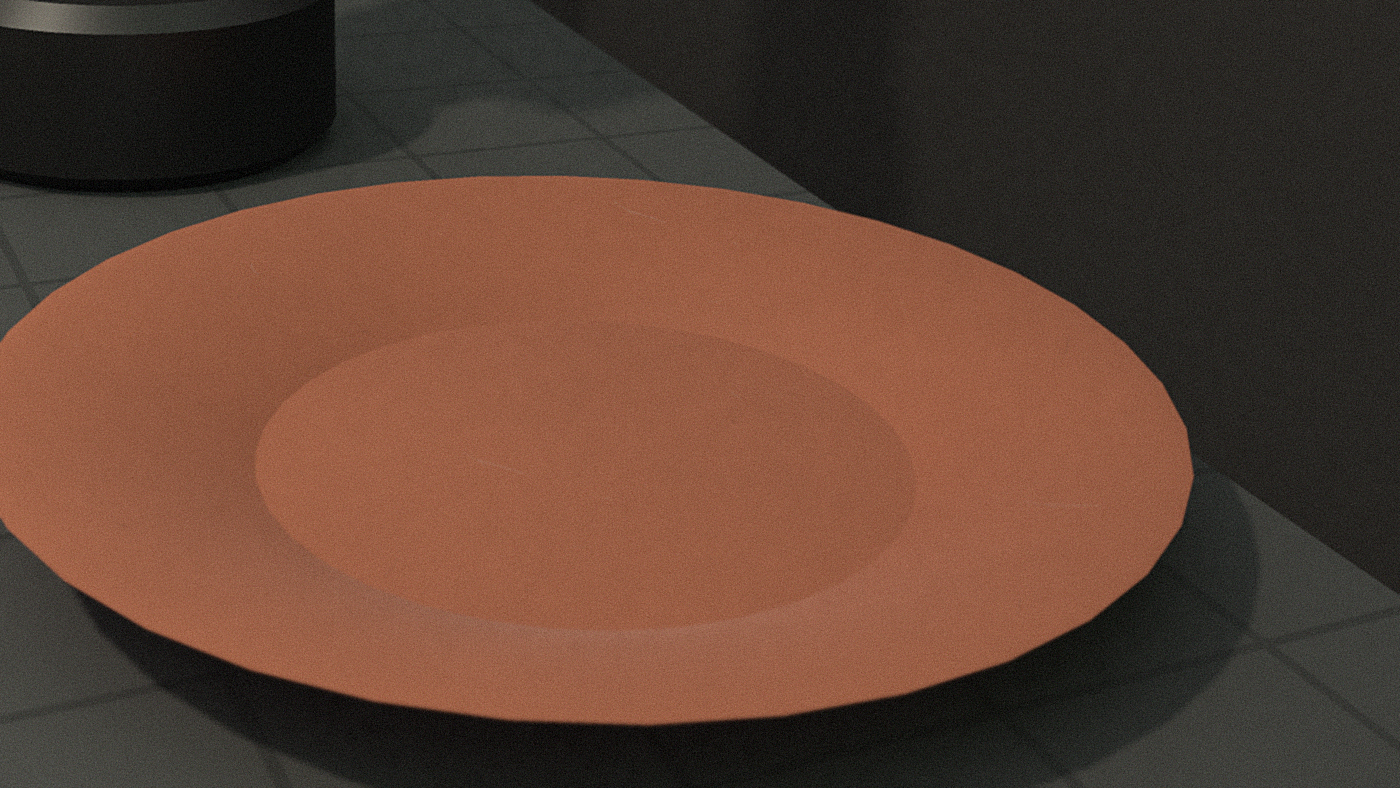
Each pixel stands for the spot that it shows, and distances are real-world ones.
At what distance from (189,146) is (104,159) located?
0.050 feet

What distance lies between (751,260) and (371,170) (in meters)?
0.095

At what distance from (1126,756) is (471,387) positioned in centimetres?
11.5

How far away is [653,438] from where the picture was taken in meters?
0.294

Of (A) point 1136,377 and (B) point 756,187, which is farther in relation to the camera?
(B) point 756,187

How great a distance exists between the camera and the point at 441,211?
34.3 centimetres

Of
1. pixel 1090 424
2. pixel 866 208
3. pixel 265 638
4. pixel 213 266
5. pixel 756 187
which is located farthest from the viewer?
pixel 866 208

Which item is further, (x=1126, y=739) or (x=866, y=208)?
(x=866, y=208)

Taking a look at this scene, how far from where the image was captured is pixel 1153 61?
44.2 centimetres

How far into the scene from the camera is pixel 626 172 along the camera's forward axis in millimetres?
406

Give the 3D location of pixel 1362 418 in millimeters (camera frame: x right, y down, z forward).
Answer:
(129, 5, 402)

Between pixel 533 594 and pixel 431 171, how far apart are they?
163 millimetres

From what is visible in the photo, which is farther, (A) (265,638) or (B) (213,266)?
(B) (213,266)

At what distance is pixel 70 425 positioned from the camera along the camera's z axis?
26.7 centimetres

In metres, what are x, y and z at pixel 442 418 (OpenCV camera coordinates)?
(-0.037, 0.004, 0.296)

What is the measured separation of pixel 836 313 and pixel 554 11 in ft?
1.397

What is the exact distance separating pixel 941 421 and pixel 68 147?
0.171 m

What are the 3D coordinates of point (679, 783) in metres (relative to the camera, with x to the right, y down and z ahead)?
(-0.002, 0.043, 0.228)

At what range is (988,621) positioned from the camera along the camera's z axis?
236 millimetres

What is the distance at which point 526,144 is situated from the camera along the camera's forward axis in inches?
16.41

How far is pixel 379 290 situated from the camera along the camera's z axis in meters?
0.324

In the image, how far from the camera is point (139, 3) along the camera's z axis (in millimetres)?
366

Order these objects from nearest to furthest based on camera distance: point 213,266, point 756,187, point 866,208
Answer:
point 213,266 → point 756,187 → point 866,208
